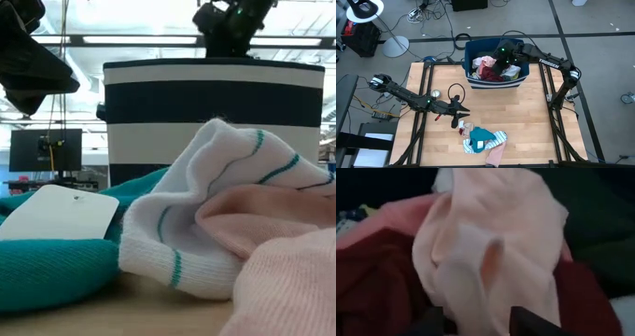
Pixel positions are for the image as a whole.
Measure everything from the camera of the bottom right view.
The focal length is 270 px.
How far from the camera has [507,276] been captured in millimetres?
122

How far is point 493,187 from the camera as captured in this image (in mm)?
145

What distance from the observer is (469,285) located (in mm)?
109

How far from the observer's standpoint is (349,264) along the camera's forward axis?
0.136 m

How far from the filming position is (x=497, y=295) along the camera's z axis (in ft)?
0.390

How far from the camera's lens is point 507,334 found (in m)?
0.113

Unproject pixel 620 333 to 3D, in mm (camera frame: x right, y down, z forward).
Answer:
(70, 43, 149)

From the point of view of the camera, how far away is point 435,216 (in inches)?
5.43

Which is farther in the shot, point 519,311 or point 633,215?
point 633,215

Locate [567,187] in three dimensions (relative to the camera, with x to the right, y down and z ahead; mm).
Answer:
(61, -48, 222)

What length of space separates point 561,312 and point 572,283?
23 millimetres

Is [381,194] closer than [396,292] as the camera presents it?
No

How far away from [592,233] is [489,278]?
0.107 m

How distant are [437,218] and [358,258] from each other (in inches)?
1.88

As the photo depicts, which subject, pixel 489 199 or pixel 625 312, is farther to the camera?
pixel 625 312

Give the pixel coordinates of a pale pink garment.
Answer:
(496, 228)

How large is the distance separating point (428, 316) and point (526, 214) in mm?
83

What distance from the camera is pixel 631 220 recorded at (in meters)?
0.204
